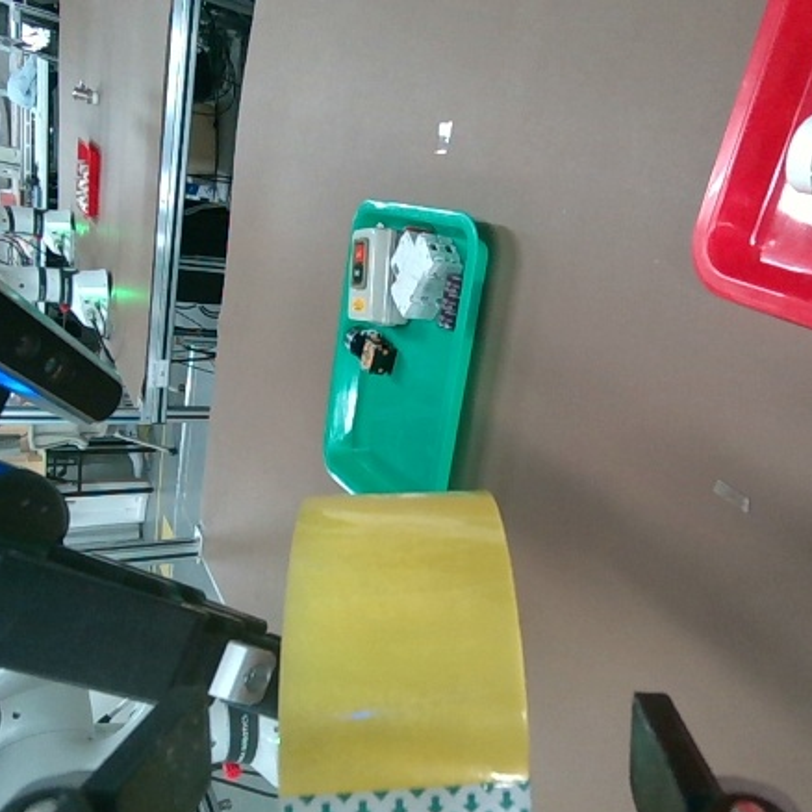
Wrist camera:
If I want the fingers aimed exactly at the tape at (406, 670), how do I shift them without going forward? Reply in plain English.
To aim the arm at the tape at (406, 670), jog it 0.004 metres left and 0.011 metres up.

